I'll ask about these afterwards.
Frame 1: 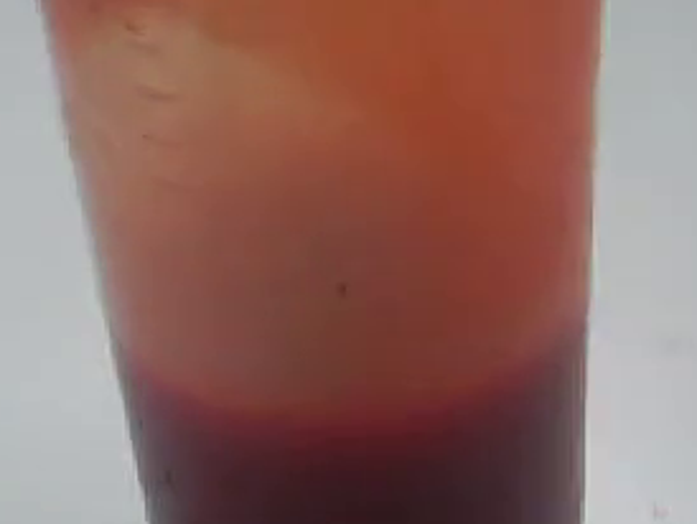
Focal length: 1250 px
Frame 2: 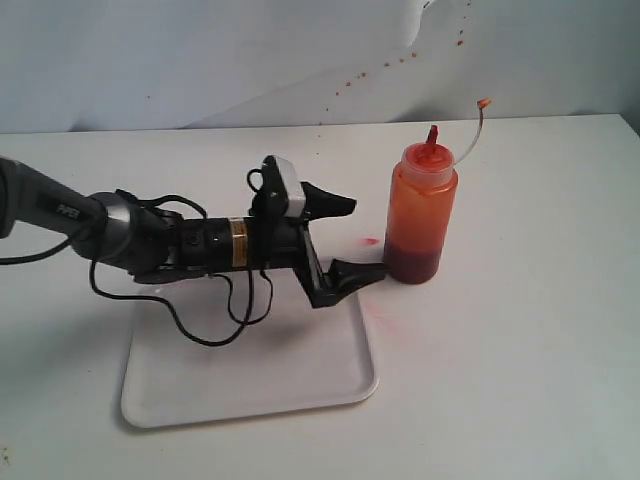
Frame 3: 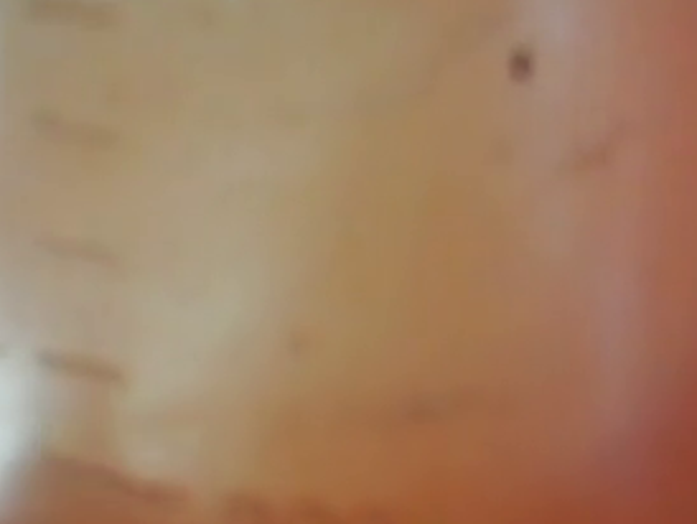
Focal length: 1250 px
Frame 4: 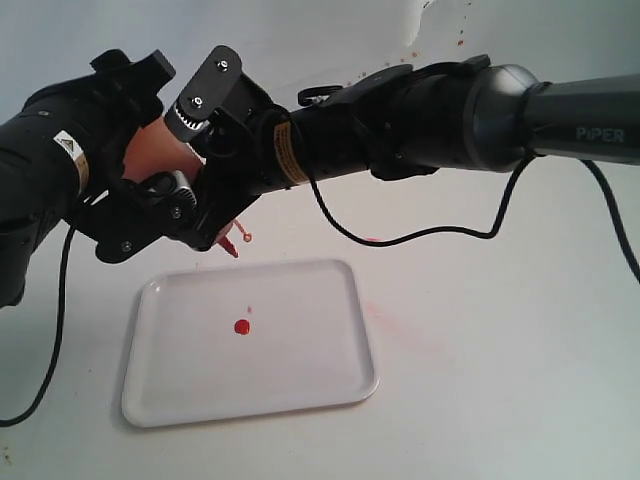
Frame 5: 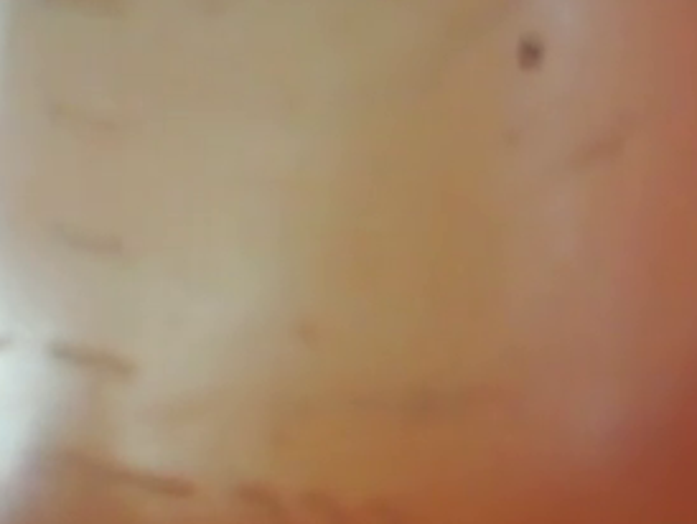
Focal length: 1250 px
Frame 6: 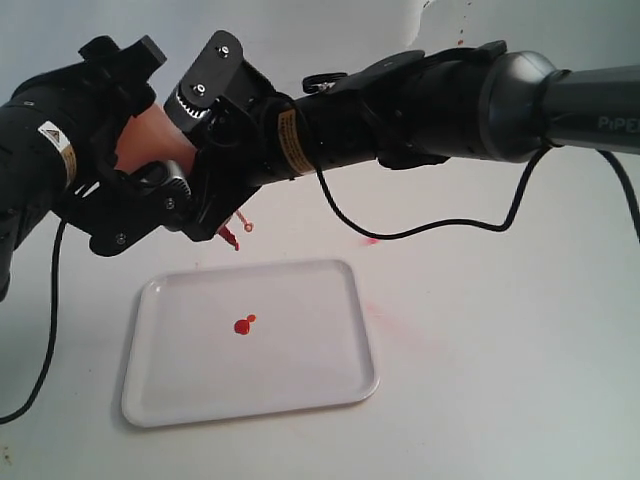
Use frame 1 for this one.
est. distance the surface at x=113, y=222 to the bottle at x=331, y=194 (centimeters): 3
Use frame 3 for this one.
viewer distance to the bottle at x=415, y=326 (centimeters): 6
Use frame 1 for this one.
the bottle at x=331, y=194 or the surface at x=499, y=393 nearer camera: bottle at x=331, y=194
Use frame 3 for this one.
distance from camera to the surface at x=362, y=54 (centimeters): 5
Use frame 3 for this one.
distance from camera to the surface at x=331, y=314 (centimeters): 6
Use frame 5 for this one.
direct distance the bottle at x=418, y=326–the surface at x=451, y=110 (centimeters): 1
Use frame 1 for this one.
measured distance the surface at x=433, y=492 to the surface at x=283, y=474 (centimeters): 2
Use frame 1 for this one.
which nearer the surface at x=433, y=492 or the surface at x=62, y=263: surface at x=433, y=492
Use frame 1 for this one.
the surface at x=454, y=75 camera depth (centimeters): 13
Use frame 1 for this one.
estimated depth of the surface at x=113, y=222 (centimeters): 16
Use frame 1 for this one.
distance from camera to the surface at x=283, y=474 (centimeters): 16
